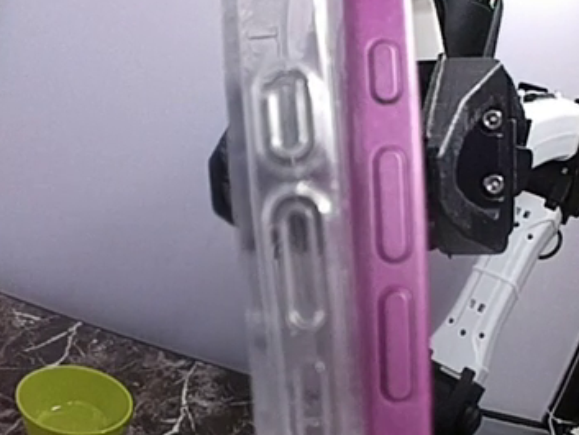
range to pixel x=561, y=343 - 72.4 centimetres
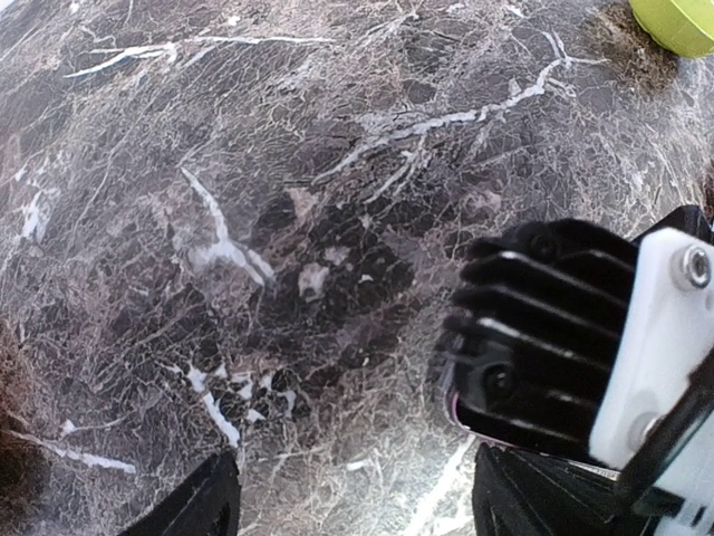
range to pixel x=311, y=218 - 16.7 centimetres
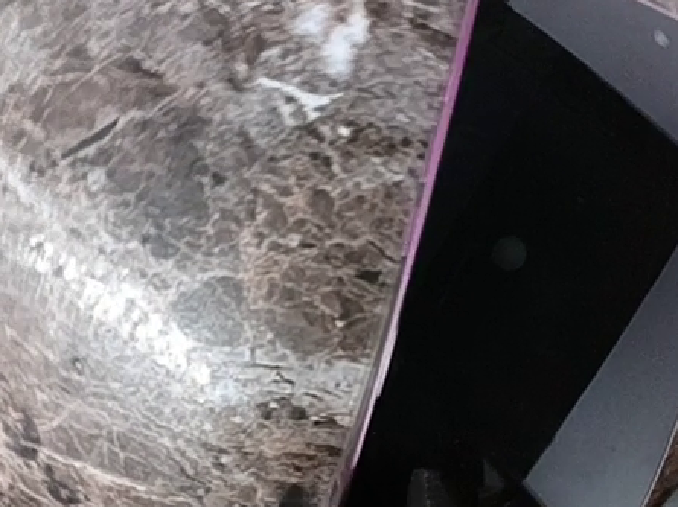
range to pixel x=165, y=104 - 10.9 centimetres
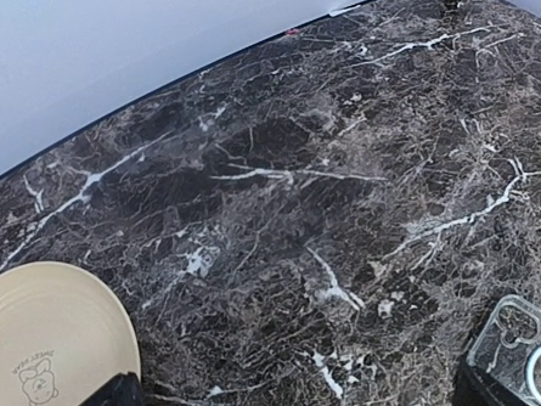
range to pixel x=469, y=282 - 31.6 centimetres
